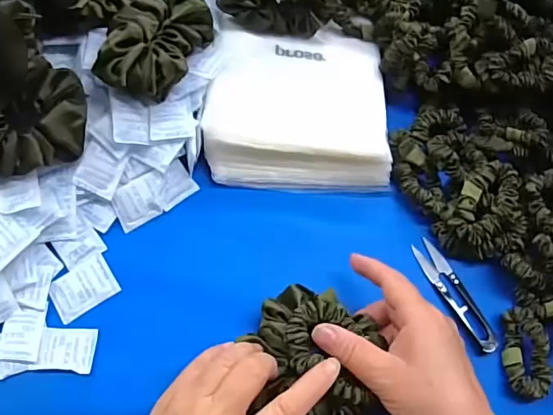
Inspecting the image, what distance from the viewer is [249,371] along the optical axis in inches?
10.94

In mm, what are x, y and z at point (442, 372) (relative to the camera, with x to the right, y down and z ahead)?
(96, 91, 268)

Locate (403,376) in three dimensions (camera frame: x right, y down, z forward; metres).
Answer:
(0.073, 0.094, 0.270)

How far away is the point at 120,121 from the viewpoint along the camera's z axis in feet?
1.181

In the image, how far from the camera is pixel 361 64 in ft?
1.461

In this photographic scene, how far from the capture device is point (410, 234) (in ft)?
1.322

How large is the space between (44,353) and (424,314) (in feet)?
0.827

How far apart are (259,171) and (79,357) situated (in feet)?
0.629

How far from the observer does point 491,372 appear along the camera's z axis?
0.359m

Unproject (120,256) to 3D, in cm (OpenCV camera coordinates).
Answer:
(-11.5, 3.3, 36.2)

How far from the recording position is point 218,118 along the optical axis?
39.2 centimetres

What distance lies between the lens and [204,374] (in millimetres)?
285

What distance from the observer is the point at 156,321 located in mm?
342

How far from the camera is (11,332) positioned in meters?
0.315
